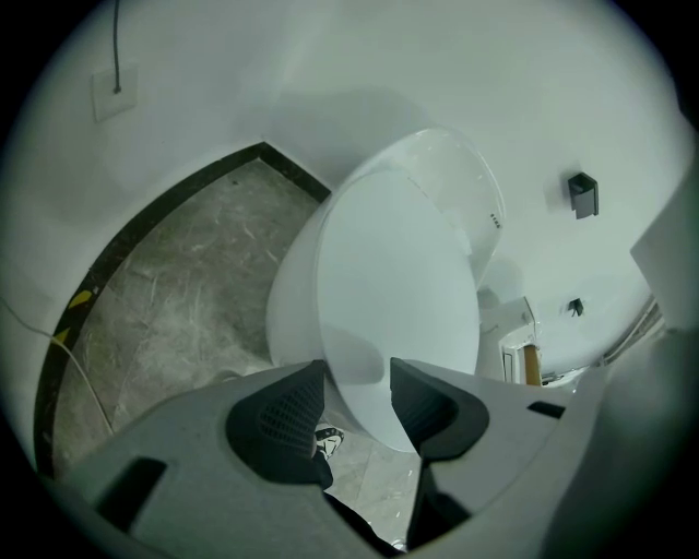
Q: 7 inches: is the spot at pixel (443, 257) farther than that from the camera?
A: Yes.
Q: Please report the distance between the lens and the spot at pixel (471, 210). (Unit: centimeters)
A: Approx. 36.6 centimeters.
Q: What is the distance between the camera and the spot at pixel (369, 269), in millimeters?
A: Approx. 146 millimeters.
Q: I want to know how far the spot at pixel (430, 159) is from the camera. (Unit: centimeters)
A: Approx. 31.0 centimeters.
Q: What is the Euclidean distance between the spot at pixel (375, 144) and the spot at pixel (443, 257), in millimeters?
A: Approx. 574 millimeters.
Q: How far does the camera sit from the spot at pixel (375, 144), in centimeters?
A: Approx. 53.3 centimeters.
